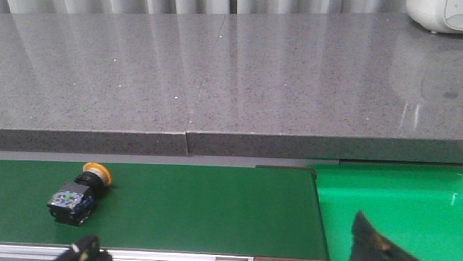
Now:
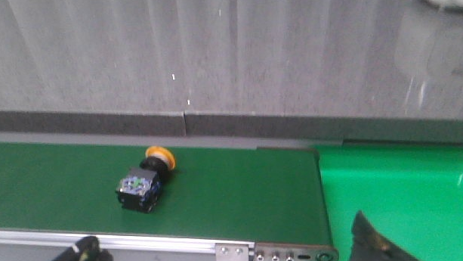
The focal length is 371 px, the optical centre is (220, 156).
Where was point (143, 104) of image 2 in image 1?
[147, 124]
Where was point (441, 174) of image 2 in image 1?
[435, 193]
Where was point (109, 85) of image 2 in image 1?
[113, 105]
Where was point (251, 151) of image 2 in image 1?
[250, 169]
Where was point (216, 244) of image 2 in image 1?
[216, 259]
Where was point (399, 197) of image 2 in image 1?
[395, 214]
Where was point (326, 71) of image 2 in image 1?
[323, 93]
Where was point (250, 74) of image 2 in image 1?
[249, 95]
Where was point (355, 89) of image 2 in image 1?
[350, 110]
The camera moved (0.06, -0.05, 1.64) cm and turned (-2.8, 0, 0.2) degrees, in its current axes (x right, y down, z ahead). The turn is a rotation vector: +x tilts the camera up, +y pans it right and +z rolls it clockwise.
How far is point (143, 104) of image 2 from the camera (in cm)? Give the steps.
Same point in image 1: (147, 124)
Lens distortion: small
With the camera's turn undone = (147, 124) rotated by (2.8, 0, -0.2) degrees = (146, 106)
Shift in x = 146 - 143 = 3 px, too small to triangulate
Depth by eye ~ 53.3 cm
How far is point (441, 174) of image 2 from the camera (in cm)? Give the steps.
Same point in image 1: (435, 193)
Lens distortion: small
With the camera's turn undone = (435, 193) rotated by (2.8, 0, -0.2) degrees = (434, 174)
Shift in x = 434 - 441 = -7 px, too small to triangulate
Depth by eye ~ 52.8 cm
